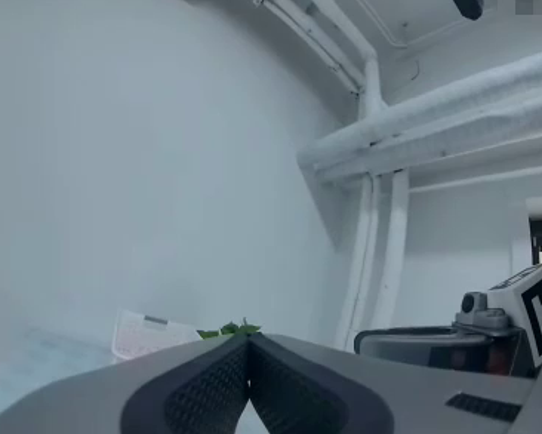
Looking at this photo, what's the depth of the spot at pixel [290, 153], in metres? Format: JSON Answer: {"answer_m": 1.412}
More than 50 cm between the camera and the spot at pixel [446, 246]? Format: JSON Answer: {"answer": true}
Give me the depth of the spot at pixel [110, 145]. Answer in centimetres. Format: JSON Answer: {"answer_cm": 77.2}
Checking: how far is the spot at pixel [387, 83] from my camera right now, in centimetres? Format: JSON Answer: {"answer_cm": 156.6}
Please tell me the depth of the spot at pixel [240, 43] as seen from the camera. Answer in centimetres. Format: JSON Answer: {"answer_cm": 127.2}
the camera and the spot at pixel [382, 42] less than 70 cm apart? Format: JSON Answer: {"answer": false}
